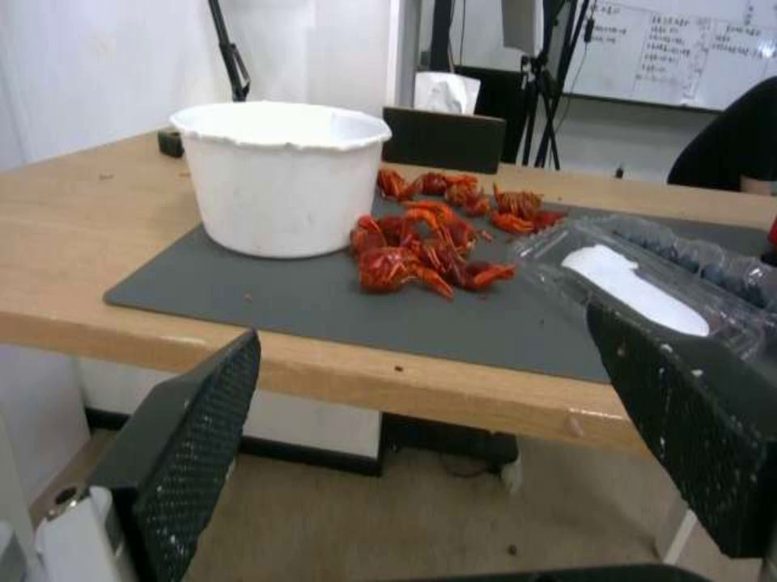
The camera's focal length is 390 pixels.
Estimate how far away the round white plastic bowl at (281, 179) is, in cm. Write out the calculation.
Real span ≈ 18.7 cm
Opposite edges: (191, 173), (374, 187)
Span in pixels = √((374 - 191)² + (187 - 173)²) = 184 px
Distance from the camera = focal length · real span / span in pixels = 390 · 18.7 / 184 = 39.6 cm
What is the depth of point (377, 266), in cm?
35.1
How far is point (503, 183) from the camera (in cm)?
72.3
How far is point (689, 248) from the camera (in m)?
0.422
